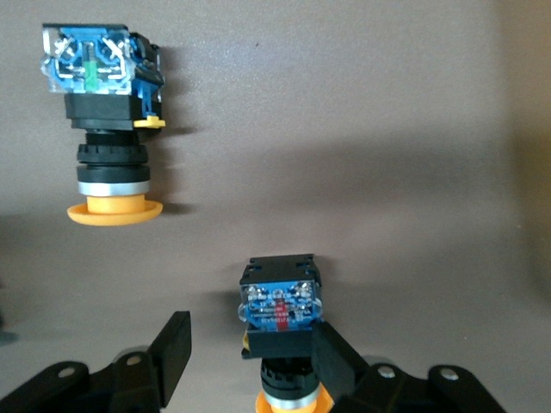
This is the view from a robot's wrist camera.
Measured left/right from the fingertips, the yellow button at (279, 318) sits 1.1 centimeters right.
